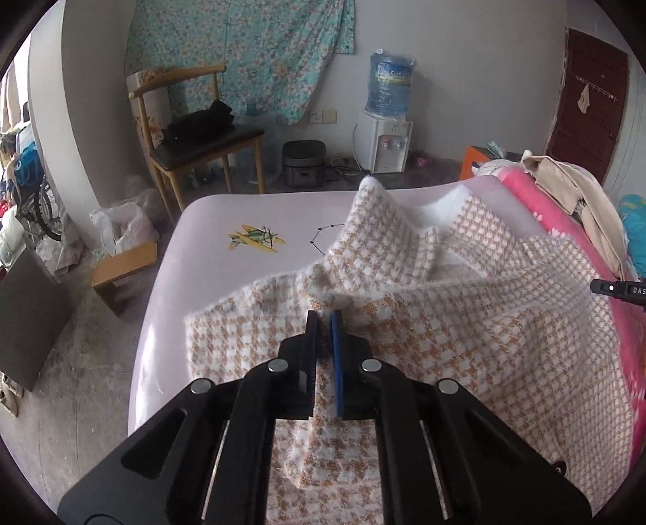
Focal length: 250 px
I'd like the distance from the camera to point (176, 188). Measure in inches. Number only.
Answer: 27.3
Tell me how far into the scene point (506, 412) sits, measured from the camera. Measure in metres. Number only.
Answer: 0.121
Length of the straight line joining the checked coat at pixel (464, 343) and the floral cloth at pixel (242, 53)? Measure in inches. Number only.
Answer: 59.9
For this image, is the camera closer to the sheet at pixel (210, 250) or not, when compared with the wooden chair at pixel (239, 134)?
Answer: yes
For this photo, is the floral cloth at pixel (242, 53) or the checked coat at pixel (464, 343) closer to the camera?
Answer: checked coat
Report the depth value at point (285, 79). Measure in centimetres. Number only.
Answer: 112.7
